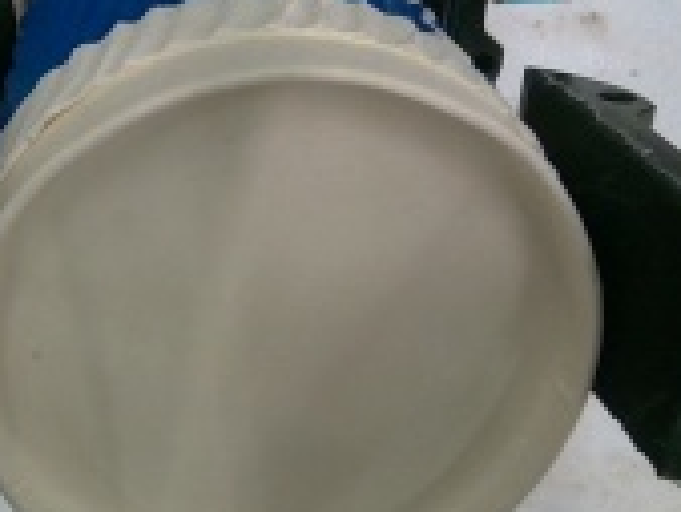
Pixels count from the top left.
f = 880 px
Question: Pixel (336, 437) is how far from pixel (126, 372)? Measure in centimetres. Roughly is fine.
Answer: 2

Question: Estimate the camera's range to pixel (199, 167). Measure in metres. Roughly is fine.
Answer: 0.07

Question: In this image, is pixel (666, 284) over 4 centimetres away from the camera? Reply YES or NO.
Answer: YES

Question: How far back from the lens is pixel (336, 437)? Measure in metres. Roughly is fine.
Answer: 0.09

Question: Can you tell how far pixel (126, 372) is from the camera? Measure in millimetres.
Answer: 77

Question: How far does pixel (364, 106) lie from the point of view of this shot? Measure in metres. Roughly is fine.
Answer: 0.07

